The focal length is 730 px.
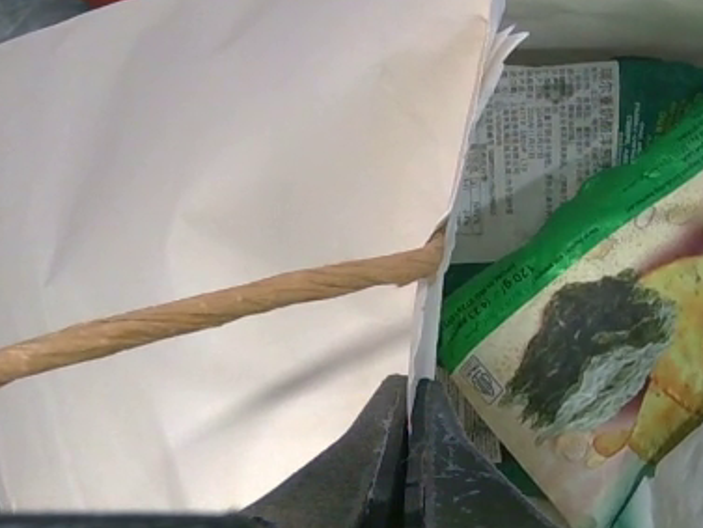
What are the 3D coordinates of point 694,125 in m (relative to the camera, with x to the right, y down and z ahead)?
(0.116, -0.047, 0.238)

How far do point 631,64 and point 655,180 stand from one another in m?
0.041

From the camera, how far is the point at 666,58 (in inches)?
9.63

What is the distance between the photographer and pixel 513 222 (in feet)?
0.857

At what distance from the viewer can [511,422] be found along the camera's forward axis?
24.4cm

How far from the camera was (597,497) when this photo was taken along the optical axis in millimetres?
237

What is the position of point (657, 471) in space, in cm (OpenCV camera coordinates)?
(10.3, 7.0, 23.3)

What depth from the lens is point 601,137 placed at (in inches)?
9.76

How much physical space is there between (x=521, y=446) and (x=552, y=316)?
0.153 ft

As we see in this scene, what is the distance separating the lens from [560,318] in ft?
0.782

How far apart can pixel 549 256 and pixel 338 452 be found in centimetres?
16.0

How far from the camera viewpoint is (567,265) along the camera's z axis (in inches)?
9.42

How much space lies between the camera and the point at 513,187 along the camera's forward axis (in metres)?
0.260

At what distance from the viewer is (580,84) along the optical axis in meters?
0.247

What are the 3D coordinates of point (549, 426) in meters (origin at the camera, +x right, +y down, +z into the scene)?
(0.067, 0.055, 0.240)

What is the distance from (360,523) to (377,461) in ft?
0.066

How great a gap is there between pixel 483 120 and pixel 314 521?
0.207m
